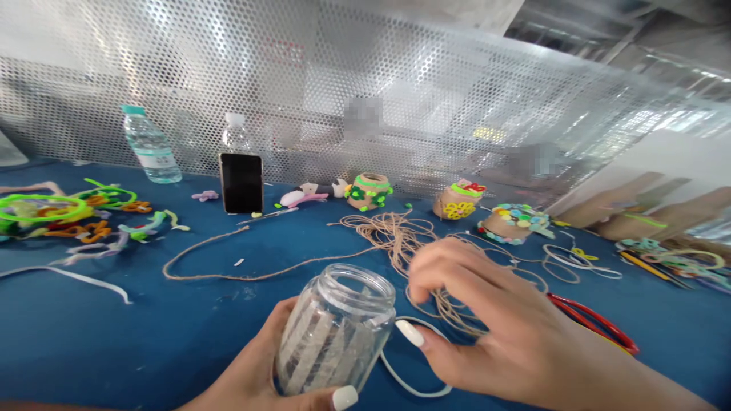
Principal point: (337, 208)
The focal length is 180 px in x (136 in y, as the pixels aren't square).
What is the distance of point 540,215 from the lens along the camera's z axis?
1.377 feet

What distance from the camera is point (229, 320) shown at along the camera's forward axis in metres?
0.209

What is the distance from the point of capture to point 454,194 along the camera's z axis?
49.8cm

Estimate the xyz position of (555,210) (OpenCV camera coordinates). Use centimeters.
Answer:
(84.7, 1.2, 70.6)

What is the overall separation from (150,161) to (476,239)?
2.694 ft

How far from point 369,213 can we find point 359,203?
6.1 centimetres

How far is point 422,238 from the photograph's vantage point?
0.421 meters

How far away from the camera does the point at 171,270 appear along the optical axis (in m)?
0.255

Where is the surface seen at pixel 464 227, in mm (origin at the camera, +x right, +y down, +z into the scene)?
(362, 72, 524)

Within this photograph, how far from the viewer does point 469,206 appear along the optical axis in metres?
0.488

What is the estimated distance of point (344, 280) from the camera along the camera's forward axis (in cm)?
20.2

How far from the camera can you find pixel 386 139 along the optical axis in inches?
56.43

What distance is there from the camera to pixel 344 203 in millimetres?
530

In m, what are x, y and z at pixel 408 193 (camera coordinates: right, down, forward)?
(0.252, -0.070, 0.660)
